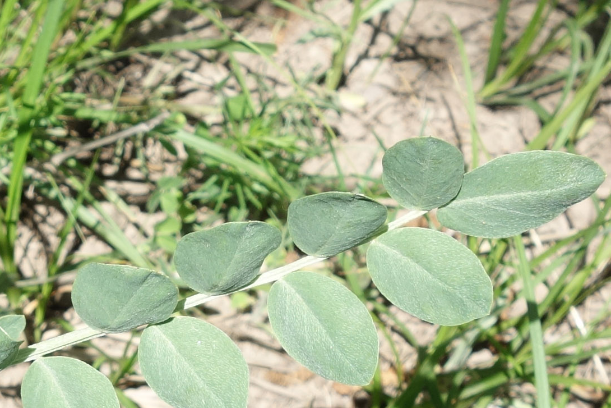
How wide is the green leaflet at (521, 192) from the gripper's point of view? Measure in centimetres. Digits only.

1.2

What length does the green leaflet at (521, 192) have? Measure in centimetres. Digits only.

2.8

